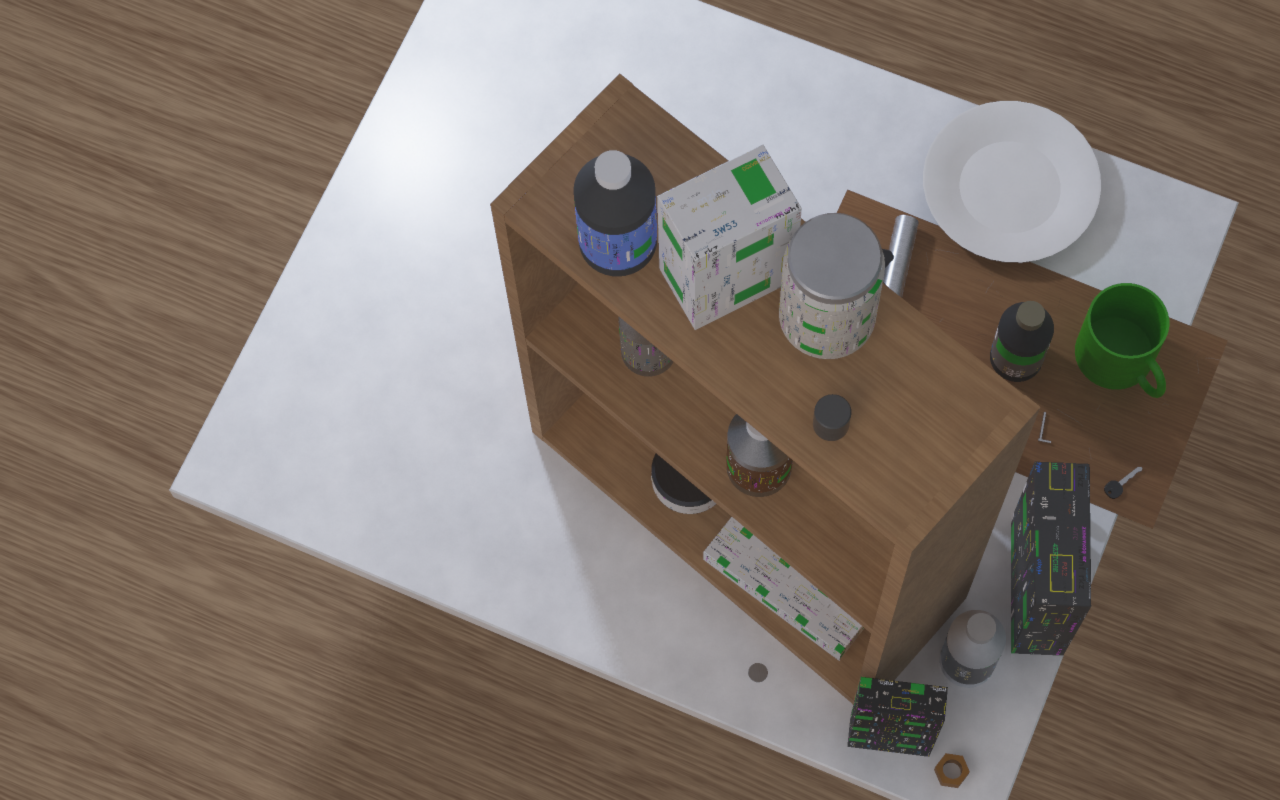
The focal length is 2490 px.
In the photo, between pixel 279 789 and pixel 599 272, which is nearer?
pixel 599 272

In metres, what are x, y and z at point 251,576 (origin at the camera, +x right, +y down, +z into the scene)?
(-0.543, 0.247, 3.478)

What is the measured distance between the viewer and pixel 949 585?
8.240 ft

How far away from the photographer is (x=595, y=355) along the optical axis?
8.190ft

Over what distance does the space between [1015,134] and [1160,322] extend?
0.304 metres

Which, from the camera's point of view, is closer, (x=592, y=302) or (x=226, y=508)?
(x=592, y=302)

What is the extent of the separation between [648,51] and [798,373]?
905 millimetres

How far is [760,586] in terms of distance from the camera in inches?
105.93

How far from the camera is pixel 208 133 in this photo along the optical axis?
371.4 centimetres

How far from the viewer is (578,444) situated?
2784 mm

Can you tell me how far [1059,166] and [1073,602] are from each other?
61.4 cm

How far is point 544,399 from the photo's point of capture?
2.699 metres

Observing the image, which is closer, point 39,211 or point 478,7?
point 478,7

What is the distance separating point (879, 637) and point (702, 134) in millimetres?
776

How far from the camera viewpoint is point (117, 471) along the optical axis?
3.535 metres

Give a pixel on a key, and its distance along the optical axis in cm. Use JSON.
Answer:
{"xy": [1117, 485], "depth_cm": 276.8}

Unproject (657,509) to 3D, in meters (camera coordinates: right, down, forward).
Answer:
(0.019, 0.121, 2.756)

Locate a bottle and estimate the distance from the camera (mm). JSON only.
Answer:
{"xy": [616, 213], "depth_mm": 2091}

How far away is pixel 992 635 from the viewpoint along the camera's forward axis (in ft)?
8.432
